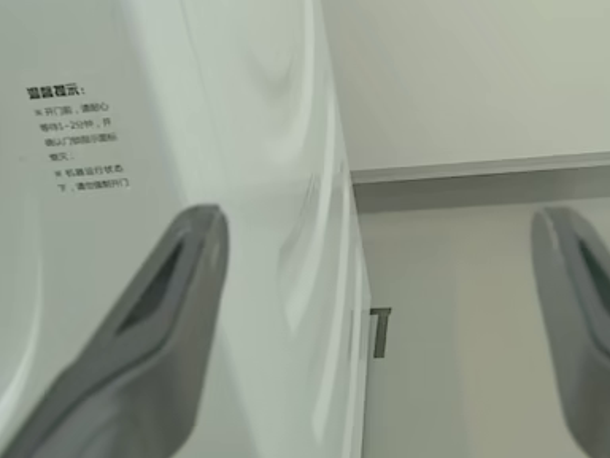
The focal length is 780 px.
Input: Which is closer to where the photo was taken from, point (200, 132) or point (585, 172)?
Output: Point (200, 132).
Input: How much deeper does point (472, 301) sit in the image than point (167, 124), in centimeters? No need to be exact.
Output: 62 cm.
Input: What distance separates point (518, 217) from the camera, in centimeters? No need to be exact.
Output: 106 cm.
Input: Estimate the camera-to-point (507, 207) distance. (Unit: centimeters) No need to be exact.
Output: 108 cm.
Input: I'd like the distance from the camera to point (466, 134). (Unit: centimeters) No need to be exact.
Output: 100 cm.
